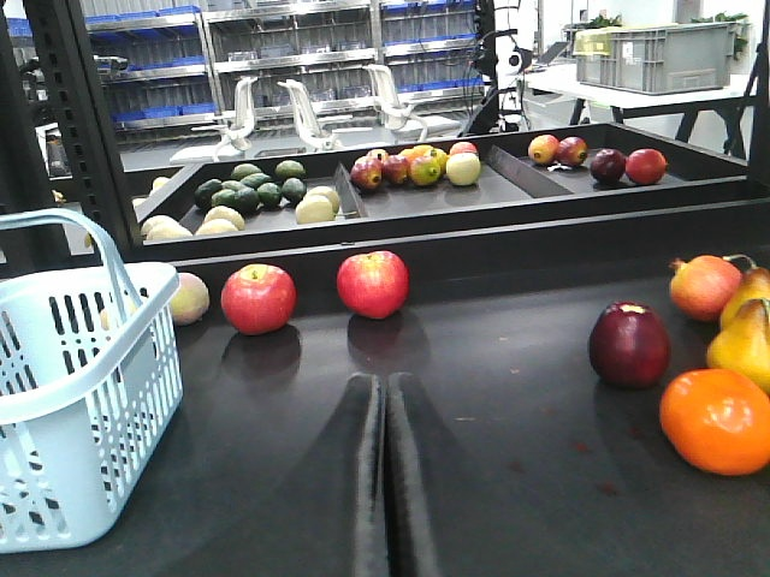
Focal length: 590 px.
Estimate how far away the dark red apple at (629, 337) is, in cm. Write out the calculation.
True span ≈ 8.4 cm
Edge pixels: (629, 302), (629, 387)
Span in pixels = 387 - 302 = 85 px
Distance from the camera = focal length × true span / span in pixels = 590 × 8.4 / 85 = 58.3 cm
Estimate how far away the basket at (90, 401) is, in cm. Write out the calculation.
True span ≈ 25.1 cm
Edge pixels: (90, 221), (90, 541)
Span in pixels = 541 - 221 = 320 px
Distance from the camera = focal length × true span / span in pixels = 590 × 25.1 / 320 = 46.3 cm
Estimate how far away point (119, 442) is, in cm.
50.0
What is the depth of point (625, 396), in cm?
59.3
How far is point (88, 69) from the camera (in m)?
0.863
